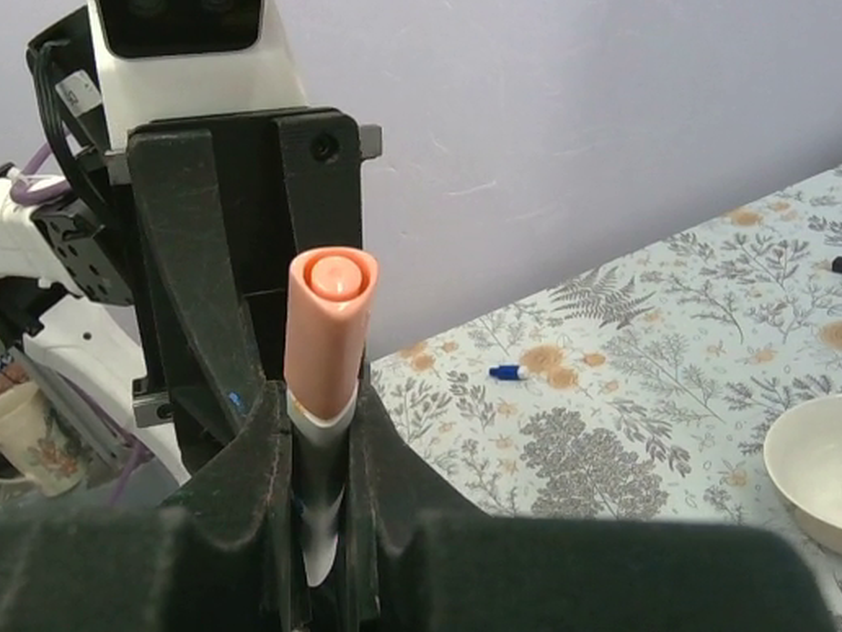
How far apart are the jaw tips and the orange-pink cap? Answer in meters. Just the number.
0.068

